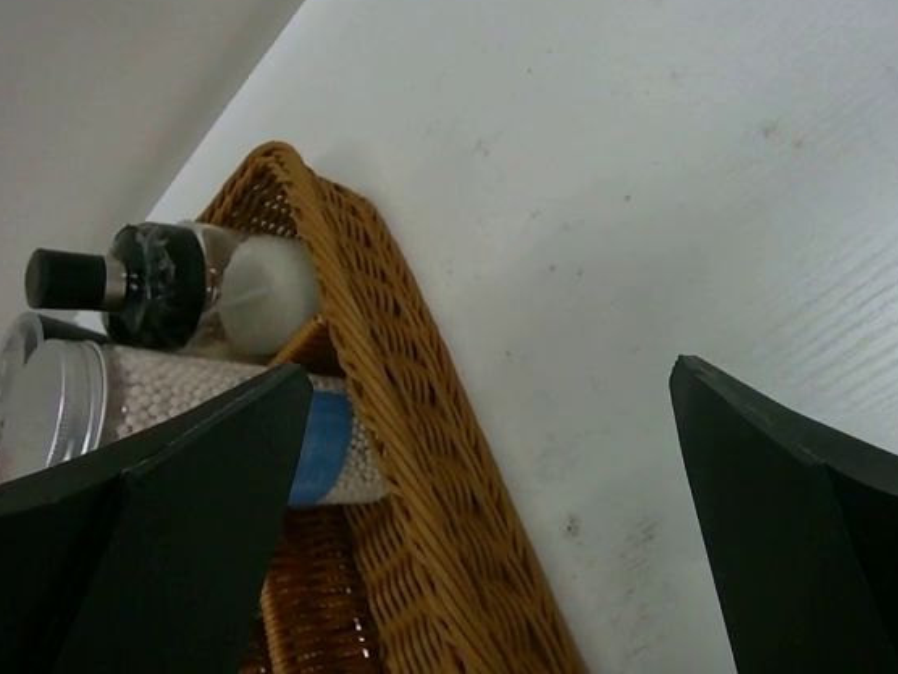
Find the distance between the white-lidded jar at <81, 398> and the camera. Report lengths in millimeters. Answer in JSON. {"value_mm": 199}
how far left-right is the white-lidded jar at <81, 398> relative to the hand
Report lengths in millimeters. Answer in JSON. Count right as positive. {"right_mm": -131}
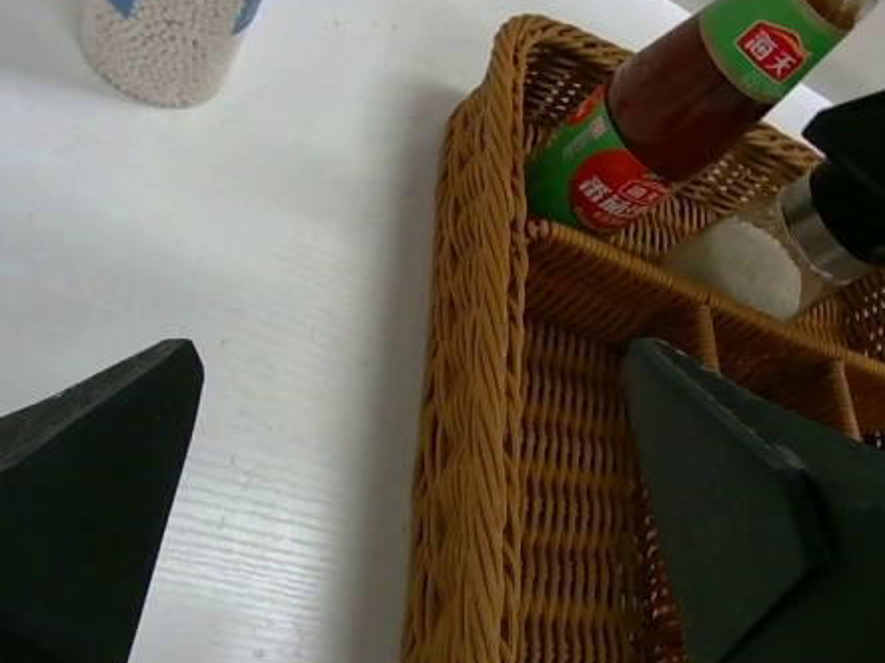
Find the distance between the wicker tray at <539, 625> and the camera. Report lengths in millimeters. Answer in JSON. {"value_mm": 278}
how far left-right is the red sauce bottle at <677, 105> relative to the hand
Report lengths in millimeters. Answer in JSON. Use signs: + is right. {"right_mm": 91}
